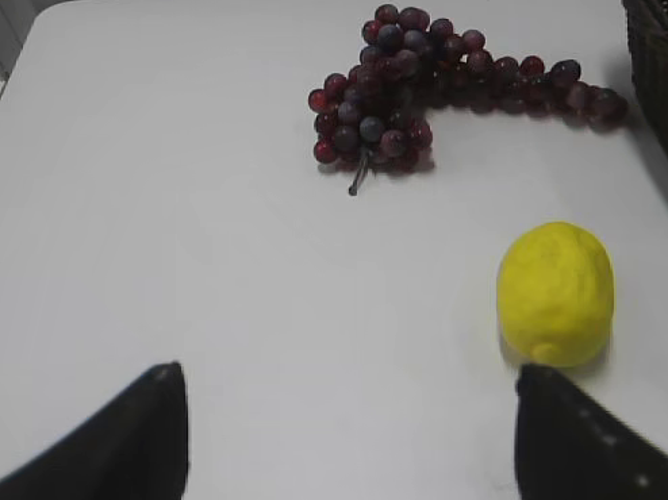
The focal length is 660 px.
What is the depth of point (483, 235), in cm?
43.2
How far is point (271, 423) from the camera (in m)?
0.354
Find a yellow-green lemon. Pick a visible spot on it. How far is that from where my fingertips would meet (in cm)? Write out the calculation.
Where the fingertips would meet: at (351, 415), depth ≈ 12.0 cm
Yellow-green lemon: at (555, 293), depth ≈ 33.6 cm
Ahead = object depth - fingertip depth = 33.6 - 12.0 = 21.6 cm
Right of the fingertips ≈ 10.7 cm
Down from the fingertips ≈ -0.3 cm
Straight-line distance = √(ahead² + right² + down²) = √(21.6² + 10.7² + (-0.3)²) = 24.1 cm
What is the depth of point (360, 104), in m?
0.455
